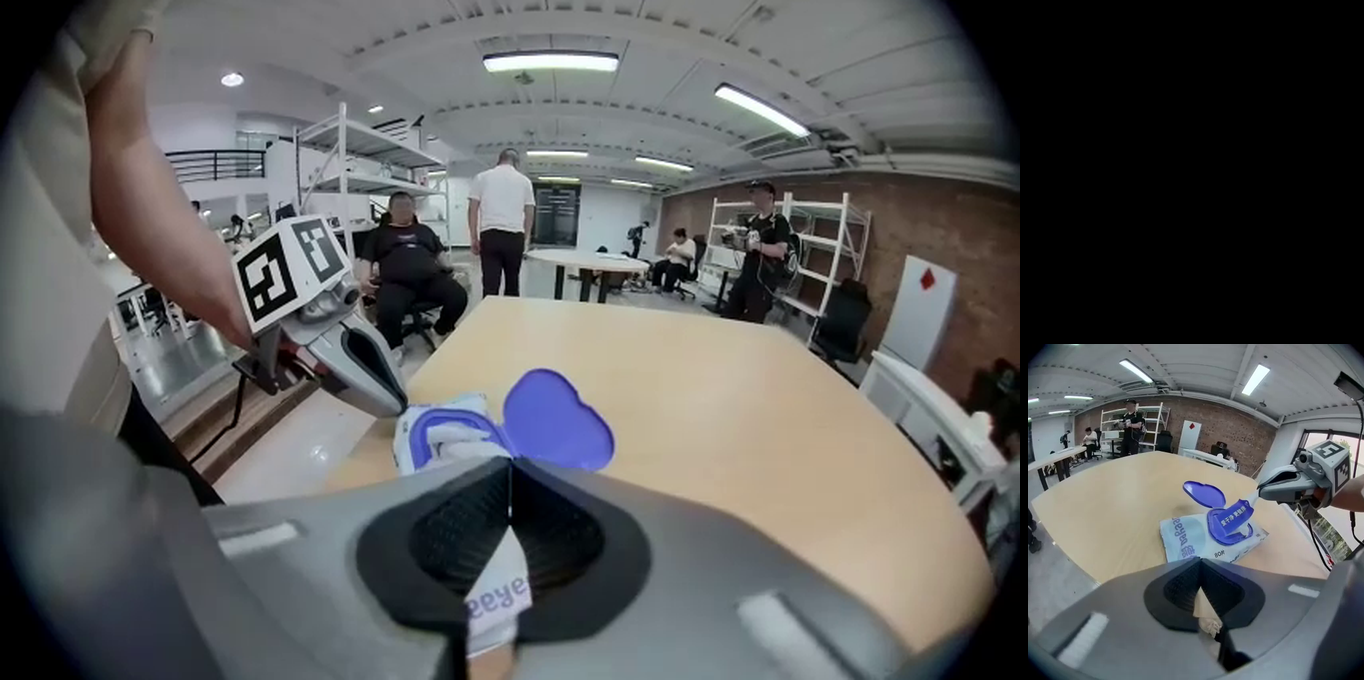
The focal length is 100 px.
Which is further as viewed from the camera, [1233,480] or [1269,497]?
[1233,480]

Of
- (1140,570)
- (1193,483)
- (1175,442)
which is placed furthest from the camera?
(1175,442)

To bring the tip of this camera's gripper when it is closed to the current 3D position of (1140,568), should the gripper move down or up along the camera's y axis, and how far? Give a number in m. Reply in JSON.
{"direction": "down", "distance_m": 0.029}

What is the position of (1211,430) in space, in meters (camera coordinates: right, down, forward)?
(0.556, -2.925, 2.900)

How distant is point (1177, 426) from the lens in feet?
9.719

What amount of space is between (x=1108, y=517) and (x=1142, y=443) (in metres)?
4.104

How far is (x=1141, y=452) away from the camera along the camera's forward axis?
3590 millimetres

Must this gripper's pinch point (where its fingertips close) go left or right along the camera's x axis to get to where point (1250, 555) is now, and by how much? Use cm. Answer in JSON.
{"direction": "right", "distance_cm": 9.9}

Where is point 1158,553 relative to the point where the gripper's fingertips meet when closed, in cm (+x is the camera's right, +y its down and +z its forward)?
(-7.1, 1.5, 3.6)

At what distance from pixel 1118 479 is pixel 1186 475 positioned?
294 mm

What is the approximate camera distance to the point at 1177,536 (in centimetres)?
14.7

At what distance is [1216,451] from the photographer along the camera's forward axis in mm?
2564

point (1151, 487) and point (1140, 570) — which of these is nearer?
point (1140, 570)

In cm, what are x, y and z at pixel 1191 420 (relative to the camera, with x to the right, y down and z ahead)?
(-17.7, -328.7, 278.0)

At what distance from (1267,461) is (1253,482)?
346.4 cm

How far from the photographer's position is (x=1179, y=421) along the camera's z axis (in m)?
2.850

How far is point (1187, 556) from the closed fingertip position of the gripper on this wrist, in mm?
27

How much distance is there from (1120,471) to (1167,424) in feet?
13.617

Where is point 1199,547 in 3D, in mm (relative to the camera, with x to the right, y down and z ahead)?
(5, 47, 127)

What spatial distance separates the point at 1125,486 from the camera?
27.0cm

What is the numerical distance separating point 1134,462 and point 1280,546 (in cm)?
73.2

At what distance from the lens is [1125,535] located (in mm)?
153

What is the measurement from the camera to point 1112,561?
0.113 m

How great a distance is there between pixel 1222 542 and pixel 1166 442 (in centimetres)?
376.7

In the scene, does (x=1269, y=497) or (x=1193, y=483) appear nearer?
(x=1269, y=497)

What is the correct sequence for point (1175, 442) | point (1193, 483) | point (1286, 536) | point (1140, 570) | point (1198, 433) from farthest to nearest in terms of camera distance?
point (1175, 442), point (1198, 433), point (1286, 536), point (1193, 483), point (1140, 570)

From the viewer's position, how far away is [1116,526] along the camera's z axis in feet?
0.528
